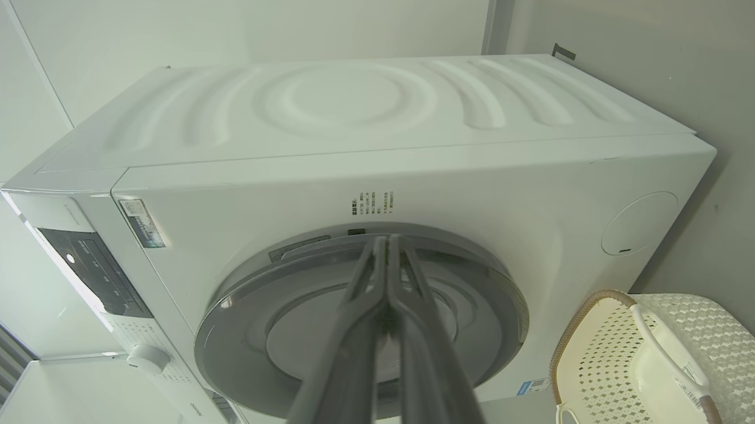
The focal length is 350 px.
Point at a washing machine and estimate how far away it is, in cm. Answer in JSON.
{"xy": [203, 205], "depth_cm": 34.7}
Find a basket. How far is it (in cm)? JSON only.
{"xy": [684, 409], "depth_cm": 48.8}
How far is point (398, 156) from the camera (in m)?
0.380
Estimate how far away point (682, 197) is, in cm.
44.4
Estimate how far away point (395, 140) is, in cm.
40.8
